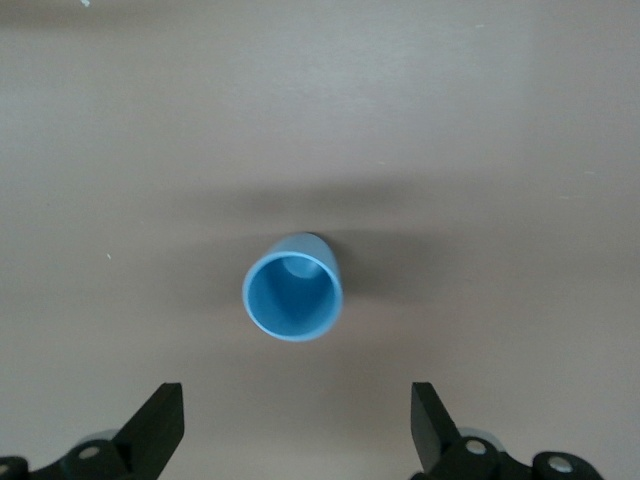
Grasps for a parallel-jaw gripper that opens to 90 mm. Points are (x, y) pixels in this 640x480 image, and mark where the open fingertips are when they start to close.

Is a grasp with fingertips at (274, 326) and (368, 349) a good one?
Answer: No

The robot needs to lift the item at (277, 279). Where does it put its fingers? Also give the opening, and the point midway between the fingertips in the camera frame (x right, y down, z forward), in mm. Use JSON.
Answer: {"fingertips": [[261, 249], [343, 271]], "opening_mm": 90, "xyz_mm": [-22, 17, 409]}

